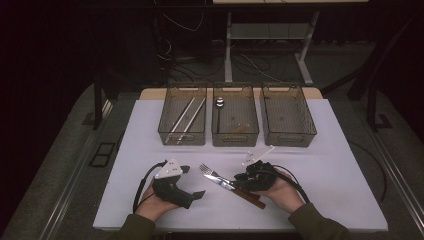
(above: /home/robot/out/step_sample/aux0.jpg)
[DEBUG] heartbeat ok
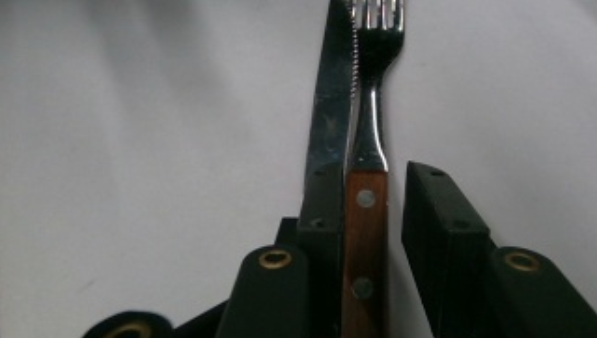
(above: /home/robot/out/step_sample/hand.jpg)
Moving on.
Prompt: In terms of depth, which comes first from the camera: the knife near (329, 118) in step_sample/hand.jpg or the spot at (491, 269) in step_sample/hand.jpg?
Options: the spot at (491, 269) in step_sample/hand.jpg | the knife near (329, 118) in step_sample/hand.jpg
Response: the spot at (491, 269) in step_sample/hand.jpg

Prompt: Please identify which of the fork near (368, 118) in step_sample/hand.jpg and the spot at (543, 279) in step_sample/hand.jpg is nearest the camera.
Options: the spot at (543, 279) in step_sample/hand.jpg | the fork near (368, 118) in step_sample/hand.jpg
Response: the spot at (543, 279) in step_sample/hand.jpg

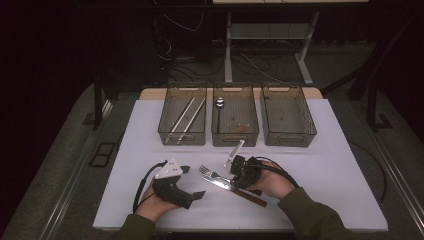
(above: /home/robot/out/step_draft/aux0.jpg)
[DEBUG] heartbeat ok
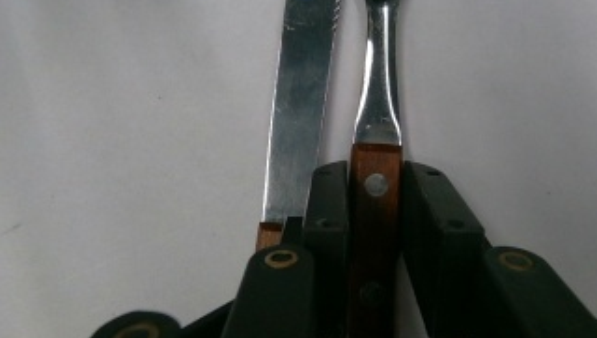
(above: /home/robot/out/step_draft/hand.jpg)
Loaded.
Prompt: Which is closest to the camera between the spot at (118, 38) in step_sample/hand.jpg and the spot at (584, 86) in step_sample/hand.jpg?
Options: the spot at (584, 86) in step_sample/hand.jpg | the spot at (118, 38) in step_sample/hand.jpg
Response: the spot at (584, 86) in step_sample/hand.jpg

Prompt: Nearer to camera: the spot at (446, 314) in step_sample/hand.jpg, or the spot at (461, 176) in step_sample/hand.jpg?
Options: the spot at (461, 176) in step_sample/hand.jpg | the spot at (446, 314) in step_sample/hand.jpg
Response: the spot at (446, 314) in step_sample/hand.jpg

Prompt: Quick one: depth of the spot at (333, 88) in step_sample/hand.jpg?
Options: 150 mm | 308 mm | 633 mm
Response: 150 mm

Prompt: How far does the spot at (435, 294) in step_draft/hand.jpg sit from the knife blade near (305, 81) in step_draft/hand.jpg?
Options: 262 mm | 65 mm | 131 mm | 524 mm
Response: 65 mm

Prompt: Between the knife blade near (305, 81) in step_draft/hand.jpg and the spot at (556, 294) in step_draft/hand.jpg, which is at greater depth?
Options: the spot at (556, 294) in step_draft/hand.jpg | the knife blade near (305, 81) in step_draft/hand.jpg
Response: the knife blade near (305, 81) in step_draft/hand.jpg

